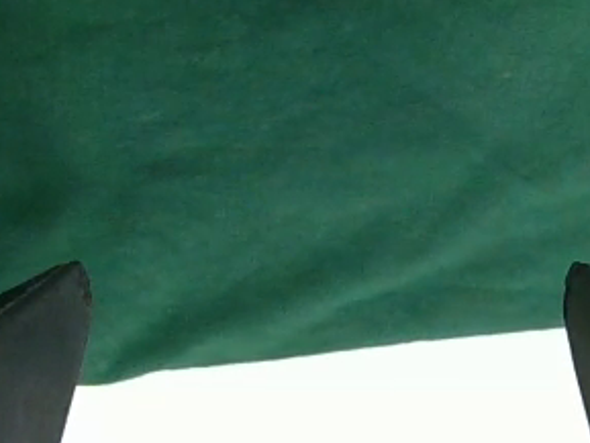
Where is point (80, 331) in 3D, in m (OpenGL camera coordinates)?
(-0.039, -0.020, -0.148)

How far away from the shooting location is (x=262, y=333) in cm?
20.6

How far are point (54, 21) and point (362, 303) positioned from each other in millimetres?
106

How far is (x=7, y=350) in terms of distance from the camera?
0.375ft

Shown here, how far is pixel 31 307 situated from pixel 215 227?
62 mm

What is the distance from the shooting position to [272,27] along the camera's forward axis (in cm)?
15.1

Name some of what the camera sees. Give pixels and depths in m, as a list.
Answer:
- green cloth (348,76): 0.162 m

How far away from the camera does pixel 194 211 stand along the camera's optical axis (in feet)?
0.577

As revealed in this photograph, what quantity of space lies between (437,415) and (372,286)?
7.3cm

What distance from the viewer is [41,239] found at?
17.2 cm

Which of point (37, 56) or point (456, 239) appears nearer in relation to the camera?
point (37, 56)

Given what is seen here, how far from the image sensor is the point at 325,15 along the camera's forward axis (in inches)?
5.99

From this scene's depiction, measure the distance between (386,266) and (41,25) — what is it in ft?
0.332

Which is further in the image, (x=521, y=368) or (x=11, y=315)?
(x=521, y=368)

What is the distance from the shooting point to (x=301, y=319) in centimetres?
20.6

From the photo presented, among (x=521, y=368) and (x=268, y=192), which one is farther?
(x=521, y=368)

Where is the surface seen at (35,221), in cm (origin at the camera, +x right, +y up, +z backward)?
(-5.3, 0.0, -16.8)

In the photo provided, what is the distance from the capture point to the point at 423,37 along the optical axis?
16.0 cm
